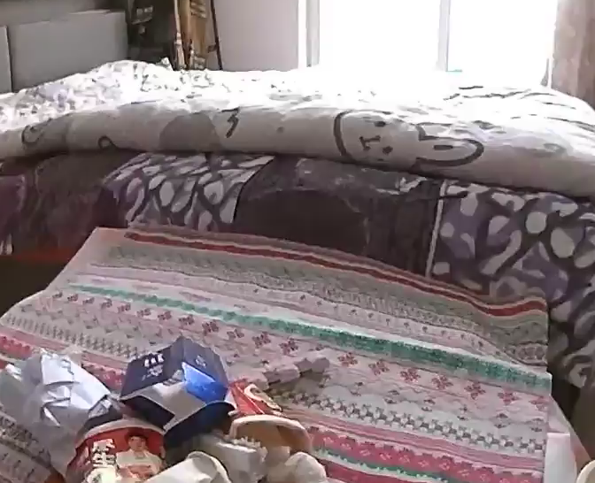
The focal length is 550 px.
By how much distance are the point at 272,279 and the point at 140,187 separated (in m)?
0.318

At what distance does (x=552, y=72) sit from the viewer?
7.096 feet

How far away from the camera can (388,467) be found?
0.351 metres

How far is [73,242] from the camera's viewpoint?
2.842 ft

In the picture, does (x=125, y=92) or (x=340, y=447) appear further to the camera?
(x=125, y=92)

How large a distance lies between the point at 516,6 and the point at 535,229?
2.207 m

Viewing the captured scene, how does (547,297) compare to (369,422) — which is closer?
(369,422)

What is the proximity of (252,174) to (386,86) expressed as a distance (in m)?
0.872

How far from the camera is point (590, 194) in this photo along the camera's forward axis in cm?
61.9

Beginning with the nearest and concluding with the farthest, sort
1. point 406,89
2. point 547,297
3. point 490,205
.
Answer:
point 547,297 → point 490,205 → point 406,89

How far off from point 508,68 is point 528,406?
242.7 centimetres

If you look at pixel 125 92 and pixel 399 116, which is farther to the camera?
pixel 125 92

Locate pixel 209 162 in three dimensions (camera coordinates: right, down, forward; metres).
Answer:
(-0.137, -0.126, 0.840)

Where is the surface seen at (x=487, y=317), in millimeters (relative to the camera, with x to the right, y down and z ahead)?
(208, 79, 570)

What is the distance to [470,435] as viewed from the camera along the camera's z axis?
0.374m

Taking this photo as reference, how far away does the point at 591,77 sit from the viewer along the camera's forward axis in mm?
2115

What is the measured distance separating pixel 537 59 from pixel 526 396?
7.909 ft

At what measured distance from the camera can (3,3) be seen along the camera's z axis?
184.3 centimetres

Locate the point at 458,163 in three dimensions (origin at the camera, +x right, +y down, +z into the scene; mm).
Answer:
(205, -107, 688)

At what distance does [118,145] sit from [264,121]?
0.309 meters

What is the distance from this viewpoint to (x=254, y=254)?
692mm

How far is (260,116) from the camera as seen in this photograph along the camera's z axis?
83.6 cm

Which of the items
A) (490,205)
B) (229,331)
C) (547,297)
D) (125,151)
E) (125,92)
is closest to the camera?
(229,331)
